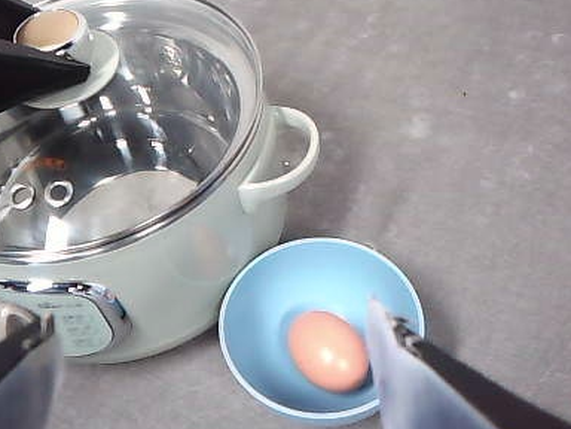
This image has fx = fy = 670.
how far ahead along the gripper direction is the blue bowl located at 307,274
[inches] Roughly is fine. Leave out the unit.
11

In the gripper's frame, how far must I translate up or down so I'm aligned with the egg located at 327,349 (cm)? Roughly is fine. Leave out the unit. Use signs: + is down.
+16

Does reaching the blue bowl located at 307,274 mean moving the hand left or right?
right

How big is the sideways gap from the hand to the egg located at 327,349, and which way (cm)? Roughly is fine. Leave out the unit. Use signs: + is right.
+7

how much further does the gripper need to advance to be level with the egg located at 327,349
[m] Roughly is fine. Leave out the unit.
0.23

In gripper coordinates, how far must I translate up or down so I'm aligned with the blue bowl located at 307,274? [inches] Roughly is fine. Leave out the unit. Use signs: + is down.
+5

